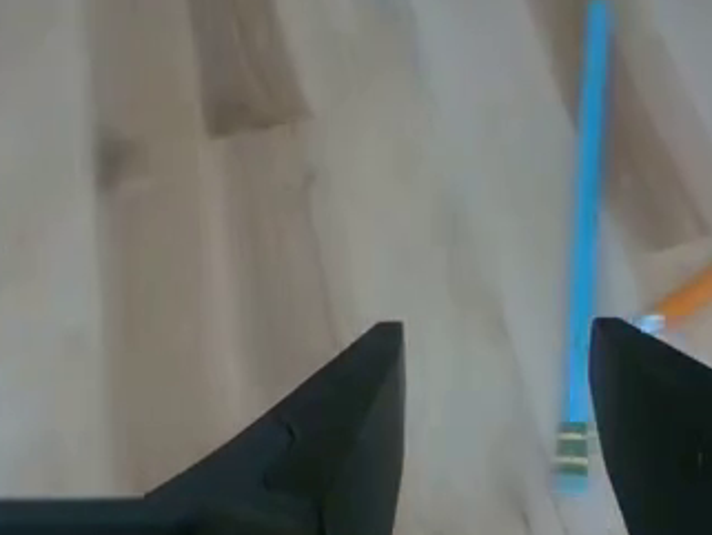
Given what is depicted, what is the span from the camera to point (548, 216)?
0.237 meters

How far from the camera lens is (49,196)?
274 millimetres

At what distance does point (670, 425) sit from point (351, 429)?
0.035 metres

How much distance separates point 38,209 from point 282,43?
4.29 inches

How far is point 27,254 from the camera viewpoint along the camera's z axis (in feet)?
0.876

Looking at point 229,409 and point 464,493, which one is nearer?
point 464,493

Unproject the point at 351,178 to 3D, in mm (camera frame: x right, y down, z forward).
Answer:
(-1, -32, 255)

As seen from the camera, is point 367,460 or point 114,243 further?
point 114,243

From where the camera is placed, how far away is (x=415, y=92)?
0.263 metres

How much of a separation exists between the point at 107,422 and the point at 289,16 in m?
0.164

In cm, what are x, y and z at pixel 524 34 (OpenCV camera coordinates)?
(6.4, -8.9, 26.3)

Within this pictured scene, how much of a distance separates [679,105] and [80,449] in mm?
231

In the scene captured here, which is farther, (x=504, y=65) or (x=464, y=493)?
(x=504, y=65)

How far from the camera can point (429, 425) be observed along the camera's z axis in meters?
0.222

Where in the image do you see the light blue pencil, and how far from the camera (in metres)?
[586, 216], 0.233 metres

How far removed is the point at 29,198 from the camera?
275 mm

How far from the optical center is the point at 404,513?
21.5 centimetres

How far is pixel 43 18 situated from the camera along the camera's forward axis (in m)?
0.306
